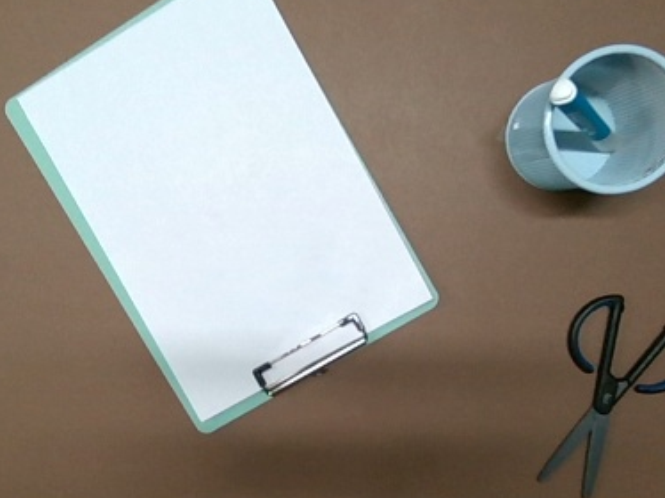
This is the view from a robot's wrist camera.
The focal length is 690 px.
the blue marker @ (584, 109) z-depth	455 mm
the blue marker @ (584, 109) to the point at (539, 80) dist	97 mm
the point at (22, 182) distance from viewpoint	539 mm
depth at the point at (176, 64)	538 mm
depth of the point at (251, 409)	545 mm
